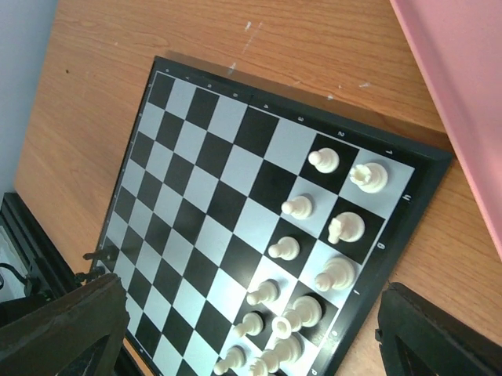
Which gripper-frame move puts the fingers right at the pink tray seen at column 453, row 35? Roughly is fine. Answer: 11 cm right, then 7 cm up, then 12 cm forward
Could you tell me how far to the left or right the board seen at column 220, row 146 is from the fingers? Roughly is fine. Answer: 3 cm left
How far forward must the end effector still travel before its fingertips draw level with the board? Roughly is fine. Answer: around 17 cm
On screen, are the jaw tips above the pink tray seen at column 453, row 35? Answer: no
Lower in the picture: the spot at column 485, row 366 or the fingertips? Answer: the spot at column 485, row 366
